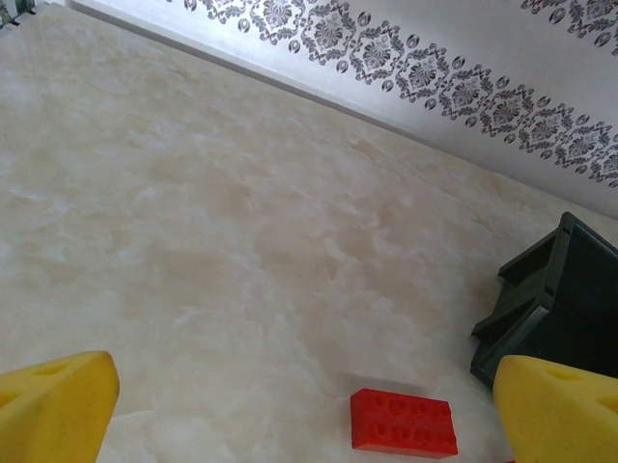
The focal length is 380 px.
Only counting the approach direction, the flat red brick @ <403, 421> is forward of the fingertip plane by 90 mm.
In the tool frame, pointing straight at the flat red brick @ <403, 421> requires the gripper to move down.
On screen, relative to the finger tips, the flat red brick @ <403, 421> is lower.
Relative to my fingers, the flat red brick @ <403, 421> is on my right.
